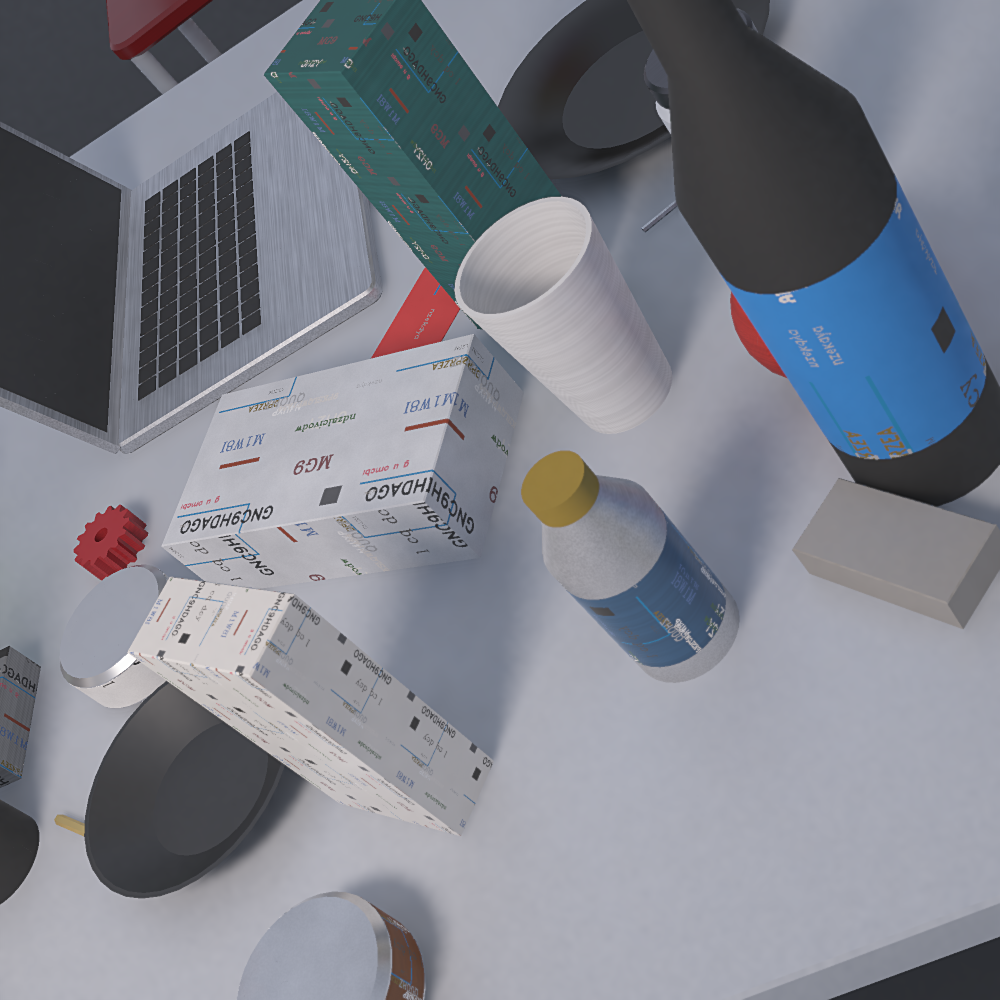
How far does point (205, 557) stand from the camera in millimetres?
859

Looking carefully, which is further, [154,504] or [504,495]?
[154,504]

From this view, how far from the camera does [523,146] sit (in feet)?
2.68

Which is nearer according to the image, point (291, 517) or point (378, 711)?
point (378, 711)

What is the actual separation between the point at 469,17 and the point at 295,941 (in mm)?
759

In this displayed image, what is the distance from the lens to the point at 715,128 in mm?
519

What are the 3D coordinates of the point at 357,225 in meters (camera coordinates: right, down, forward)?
(-0.100, -0.193, 1.036)

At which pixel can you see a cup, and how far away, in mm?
(570,321), 717 mm

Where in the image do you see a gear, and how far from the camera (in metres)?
(110, 542), 0.961 metres

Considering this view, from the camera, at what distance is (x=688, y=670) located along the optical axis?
0.66 metres

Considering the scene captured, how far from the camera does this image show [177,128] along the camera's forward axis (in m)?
1.33

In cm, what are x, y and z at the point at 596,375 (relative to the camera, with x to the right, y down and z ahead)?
(4.9, -6.3, 74.9)

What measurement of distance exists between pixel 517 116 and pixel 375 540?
353mm

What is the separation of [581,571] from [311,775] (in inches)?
7.40

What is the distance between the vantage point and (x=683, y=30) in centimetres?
49.7

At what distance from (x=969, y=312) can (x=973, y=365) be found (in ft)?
0.33

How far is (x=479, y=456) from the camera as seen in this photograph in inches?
31.59

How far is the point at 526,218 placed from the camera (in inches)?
29.83

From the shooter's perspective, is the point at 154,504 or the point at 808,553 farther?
the point at 154,504
